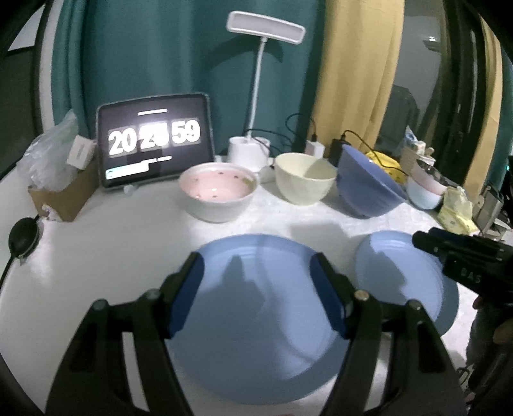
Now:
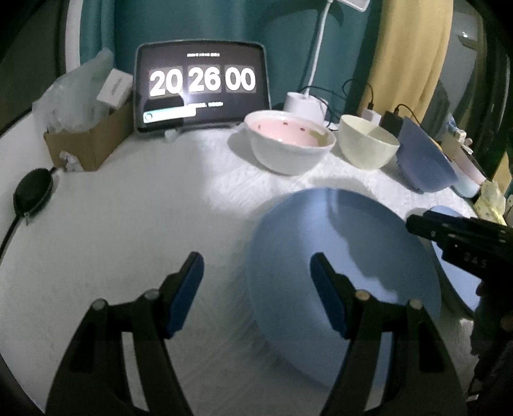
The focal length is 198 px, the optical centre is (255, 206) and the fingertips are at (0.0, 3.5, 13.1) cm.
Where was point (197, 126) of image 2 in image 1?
[151, 180]
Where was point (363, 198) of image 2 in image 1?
[282, 239]
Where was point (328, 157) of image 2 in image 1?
[263, 199]
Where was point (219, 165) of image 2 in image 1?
[165, 217]
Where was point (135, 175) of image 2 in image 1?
[101, 227]
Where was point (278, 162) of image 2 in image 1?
[207, 214]
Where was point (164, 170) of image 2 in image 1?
[123, 223]
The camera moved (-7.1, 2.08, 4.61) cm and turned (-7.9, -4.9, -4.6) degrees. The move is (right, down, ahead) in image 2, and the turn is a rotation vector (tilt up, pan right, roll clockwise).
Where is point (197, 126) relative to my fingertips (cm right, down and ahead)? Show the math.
Match in image 1: (151, 180)
Lens distortion: too large to triangulate
Depth ≈ 30.8 cm
Right of the camera ≈ -9.8 cm
Down from the camera ≈ -13.7 cm
Offset = (right, down, depth) − fingertips = (-9.8, -13.7, 30.8) − (0.0, 3.5, 13.1) = (-9.8, -17.2, 17.7) cm
Between the fingers? no
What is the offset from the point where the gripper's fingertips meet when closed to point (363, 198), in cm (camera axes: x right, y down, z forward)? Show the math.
Match in image 1: (282, 239)
Lens distortion: too large to triangulate
Depth ≈ 20.4 cm
Right of the camera ≈ 12.5 cm
Down from the camera ≈ -1.0 cm
Offset = (right, down, depth) − fingertips = (12.5, -1.0, 20.4) − (0.0, 3.5, 13.1) = (12.5, -4.5, 7.3) cm
Between the fingers? no
